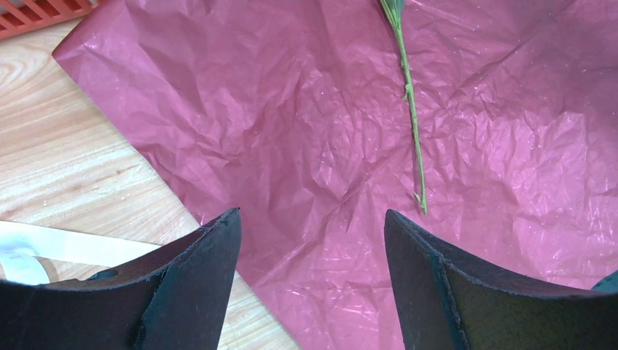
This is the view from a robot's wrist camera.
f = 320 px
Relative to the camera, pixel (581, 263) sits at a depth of 35.5cm.
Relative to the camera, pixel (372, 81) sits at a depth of 34.4cm.
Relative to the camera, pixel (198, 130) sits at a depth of 29.9cm.
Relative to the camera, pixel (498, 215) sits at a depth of 35.5cm.
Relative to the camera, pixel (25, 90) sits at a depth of 28.2cm.
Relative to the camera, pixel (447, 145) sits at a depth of 35.4cm.
